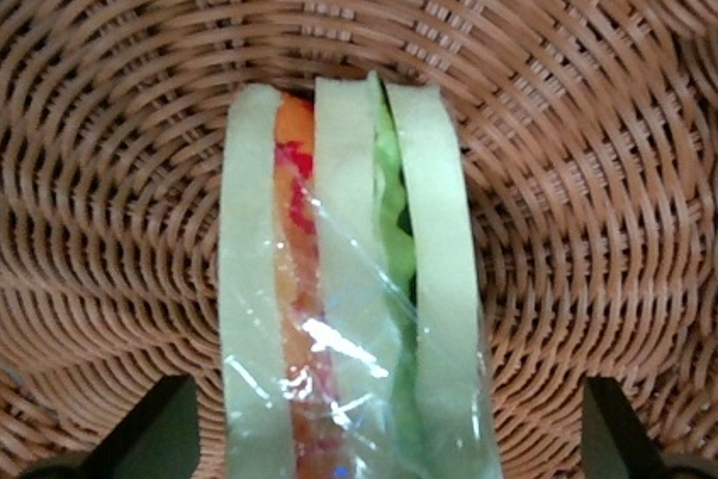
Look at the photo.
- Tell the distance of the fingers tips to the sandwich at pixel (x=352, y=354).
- Around 45 mm, I'd say.
